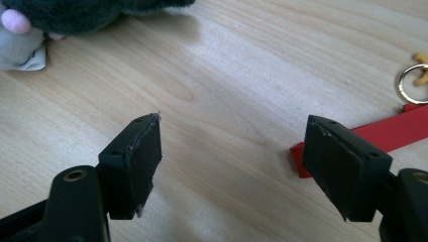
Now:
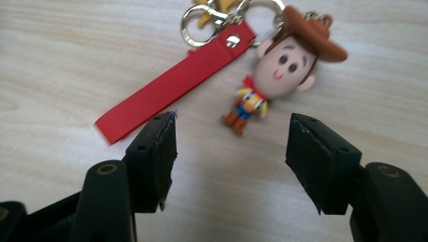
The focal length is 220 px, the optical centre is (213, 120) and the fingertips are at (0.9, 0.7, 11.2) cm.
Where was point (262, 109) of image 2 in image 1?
out of view
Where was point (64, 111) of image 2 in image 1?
[245, 121]
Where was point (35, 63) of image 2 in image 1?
[230, 62]
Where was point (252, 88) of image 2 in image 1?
out of view
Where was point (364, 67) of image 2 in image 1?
out of view
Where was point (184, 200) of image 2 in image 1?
out of view
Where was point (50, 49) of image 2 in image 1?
[252, 55]
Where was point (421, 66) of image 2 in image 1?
out of view
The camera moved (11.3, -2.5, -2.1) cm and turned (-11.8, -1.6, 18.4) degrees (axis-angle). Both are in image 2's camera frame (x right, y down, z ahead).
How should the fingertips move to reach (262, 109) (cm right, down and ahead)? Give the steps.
In image 1: out of view, so can't triangulate
Depth by eye ≈ 12.5 cm
Right of the camera = (x - centre x) × depth / focal length = (262 - 213) × 12.5 / 220 = 2.8 cm
Down from the camera = (y - centre y) × depth / focal length = (109 - 120) × 12.5 / 220 = -0.6 cm
Offset = (right, down, depth) - fingertips = (2.8, -0.6, 12.5) - (0.9, 0.7, 11.2) = (1.9, -1.3, 1.3) cm
If I closed now, would that point be between the fingertips? no
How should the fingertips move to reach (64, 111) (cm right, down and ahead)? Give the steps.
In image 1: (245, 121)
Lens distortion: small
Corrected for the turn = (245, 121) rotated by (11.8, 1.6, -18.4) degrees = (243, 64)
Shift in x = 243 - 64 = 179 px
Pixels from centre = 243 - 213 = 30 px
Depth = (focal length × move right - pixels from centre × move ahead) / shift = (220 × 11.3 - 30 × (-2.1)) / 179 = (2486 - (-63)) / 179 = 2549 / 179 = 14.2 cm
Right of the camera = (x - centre x) × depth / focal length = (64 - 213) × 14.2 / 220 = -9.6 cm
Down from the camera = (y - centre y) × depth / focal length = (111 - 120) × 14.2 / 220 = -0.6 cm
Offset = (right, down, depth) - fingertips = (-9.6, -0.6, 14.2) - (0.9, 0.7, 11.2) = (-10.5, -1.3, 3.0) cm
If I closed now, would that point be between the fingertips? no
